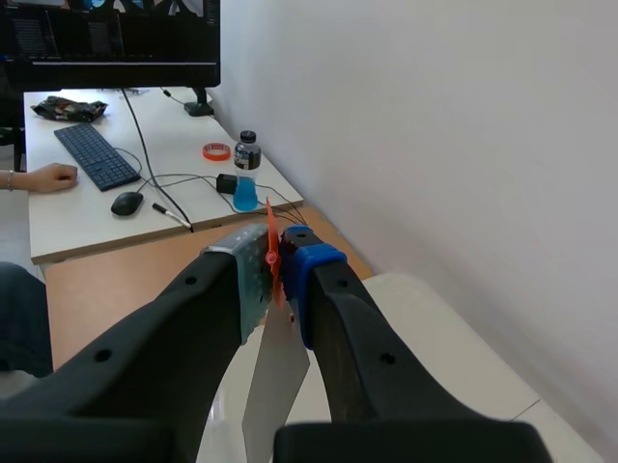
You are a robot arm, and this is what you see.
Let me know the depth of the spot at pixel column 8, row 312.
101.3 cm
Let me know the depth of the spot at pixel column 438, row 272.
78.4 cm
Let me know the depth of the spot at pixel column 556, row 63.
51.1 cm
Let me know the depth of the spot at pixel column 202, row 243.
94.2 cm
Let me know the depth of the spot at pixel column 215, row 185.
112.6 cm
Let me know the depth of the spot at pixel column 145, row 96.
155.5 cm
